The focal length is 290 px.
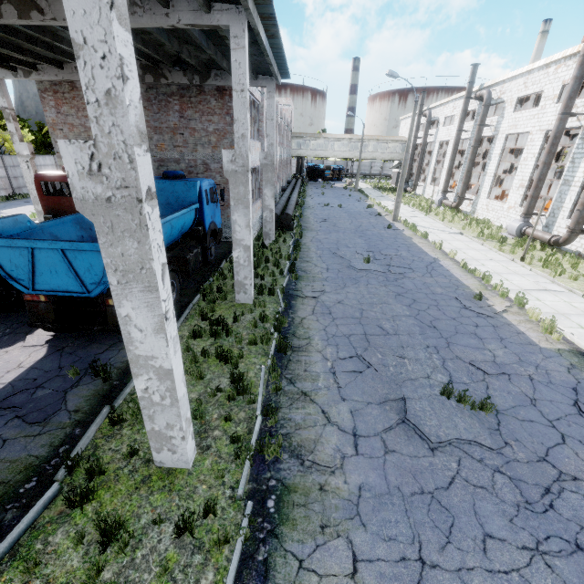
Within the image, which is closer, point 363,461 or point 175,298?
point 363,461

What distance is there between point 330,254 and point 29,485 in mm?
13806

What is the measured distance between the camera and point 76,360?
7203mm

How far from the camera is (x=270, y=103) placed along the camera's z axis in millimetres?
13695

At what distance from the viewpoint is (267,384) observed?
6.74m

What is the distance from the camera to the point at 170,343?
387cm

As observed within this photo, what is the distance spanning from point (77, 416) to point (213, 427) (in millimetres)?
2739

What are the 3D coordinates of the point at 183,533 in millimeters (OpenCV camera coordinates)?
(-1499, 3345, 4047)

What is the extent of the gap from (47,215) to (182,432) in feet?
45.3

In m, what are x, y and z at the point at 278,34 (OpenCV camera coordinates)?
(-0.39, -7.61, 8.62)

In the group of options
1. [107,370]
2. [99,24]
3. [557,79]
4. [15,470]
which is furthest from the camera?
[557,79]

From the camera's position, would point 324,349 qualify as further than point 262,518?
Yes

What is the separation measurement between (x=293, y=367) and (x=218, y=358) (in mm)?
1921

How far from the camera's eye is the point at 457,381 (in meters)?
7.04

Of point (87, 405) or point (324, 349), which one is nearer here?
point (87, 405)

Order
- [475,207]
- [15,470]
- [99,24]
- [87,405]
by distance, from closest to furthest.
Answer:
[99,24] < [15,470] < [87,405] < [475,207]

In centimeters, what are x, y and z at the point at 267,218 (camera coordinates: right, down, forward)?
(-132, -402, 1598)

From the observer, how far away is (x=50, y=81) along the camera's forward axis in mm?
14430

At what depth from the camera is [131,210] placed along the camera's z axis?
3100 millimetres

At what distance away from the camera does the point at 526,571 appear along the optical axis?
382 cm

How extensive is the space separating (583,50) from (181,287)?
24.8 meters

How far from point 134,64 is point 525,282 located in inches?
619

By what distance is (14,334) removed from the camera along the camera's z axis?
8.16 meters
